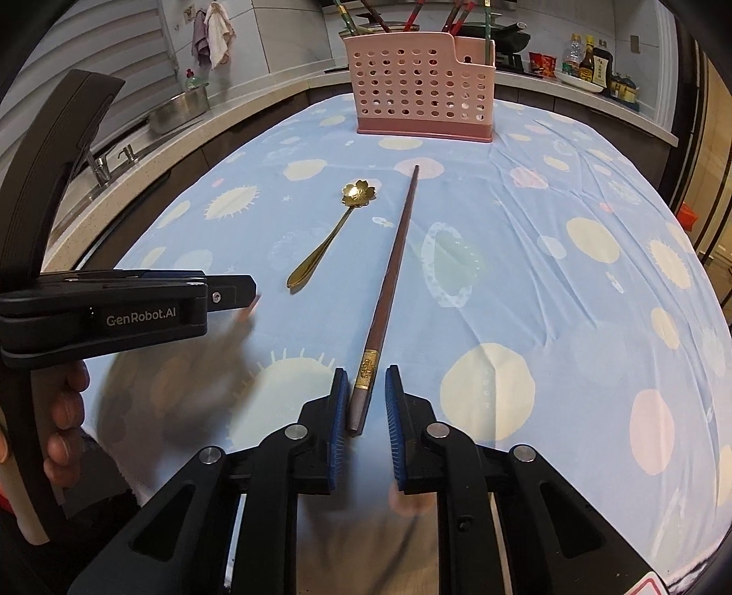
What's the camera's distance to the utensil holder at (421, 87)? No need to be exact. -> 10 inches
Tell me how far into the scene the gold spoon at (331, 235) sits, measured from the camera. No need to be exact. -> 8 inches
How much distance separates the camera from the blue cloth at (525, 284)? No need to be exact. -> 6 inches
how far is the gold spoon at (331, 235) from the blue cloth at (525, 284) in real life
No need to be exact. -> 5 inches
